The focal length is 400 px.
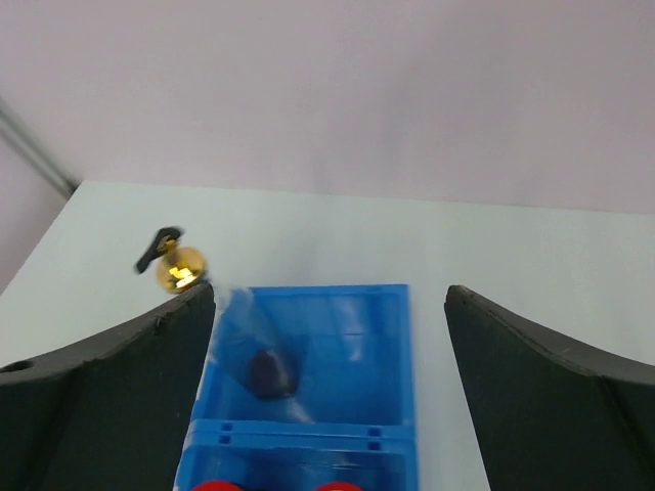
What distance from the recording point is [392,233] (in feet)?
1.935

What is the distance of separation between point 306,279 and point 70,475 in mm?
494

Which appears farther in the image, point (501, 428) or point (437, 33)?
point (437, 33)

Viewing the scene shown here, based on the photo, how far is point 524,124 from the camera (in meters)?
0.474

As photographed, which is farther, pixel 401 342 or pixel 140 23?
pixel 140 23

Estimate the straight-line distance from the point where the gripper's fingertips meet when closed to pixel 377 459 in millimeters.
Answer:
277

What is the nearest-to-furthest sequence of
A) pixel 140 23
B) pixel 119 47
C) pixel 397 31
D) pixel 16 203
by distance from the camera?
pixel 397 31, pixel 140 23, pixel 119 47, pixel 16 203

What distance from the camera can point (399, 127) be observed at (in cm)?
51.5

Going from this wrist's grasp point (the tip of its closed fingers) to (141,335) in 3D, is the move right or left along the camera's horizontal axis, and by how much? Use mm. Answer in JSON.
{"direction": "left", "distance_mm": 45}

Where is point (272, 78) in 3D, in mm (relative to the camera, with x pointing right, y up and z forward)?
(-74, 211, 495)

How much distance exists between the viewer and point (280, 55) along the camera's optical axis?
468 millimetres

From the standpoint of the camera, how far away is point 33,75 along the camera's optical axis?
22.52 inches

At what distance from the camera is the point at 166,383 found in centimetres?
10.7

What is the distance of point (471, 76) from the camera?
0.440 metres

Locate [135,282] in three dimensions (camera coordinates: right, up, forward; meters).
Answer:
(-0.299, -0.052, 0.606)

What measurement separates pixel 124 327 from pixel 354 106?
1.497 ft

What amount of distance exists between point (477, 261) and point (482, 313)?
1.502 feet

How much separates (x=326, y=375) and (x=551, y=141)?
1.298 ft

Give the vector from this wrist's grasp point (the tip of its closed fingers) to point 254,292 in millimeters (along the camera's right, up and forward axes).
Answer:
(-84, -31, 291)

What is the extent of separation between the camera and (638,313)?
0.475 metres

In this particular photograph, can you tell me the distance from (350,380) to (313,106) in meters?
0.345

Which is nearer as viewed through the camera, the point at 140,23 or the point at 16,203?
the point at 140,23

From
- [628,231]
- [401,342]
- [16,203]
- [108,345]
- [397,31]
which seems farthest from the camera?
[16,203]

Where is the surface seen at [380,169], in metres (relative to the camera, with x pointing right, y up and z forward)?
(0.070, 0.115, 0.584)

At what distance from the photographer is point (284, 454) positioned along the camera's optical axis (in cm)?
38.4

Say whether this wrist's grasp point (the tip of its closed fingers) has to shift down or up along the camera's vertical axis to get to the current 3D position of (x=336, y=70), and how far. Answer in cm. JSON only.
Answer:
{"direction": "up", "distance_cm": 22.6}

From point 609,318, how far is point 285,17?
512mm
